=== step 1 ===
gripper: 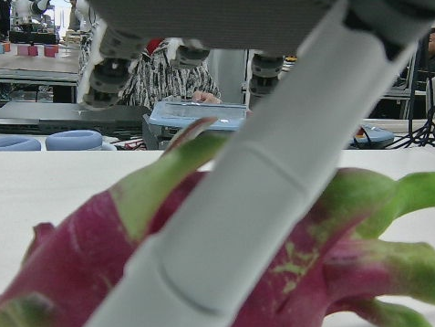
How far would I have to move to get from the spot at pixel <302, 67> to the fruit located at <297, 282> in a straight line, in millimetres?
88
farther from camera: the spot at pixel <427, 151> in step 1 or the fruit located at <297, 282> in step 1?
spot at pixel <427, 151> in step 1
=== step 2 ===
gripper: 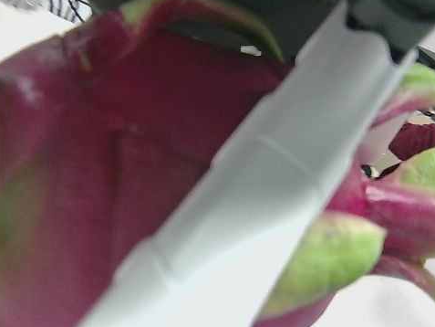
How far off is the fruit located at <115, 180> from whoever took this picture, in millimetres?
87
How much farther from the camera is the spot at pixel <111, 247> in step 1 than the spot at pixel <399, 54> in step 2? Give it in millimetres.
47
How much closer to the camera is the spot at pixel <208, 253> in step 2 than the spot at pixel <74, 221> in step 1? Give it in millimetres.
63
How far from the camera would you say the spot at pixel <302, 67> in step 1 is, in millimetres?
73
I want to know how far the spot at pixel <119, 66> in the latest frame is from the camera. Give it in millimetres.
93
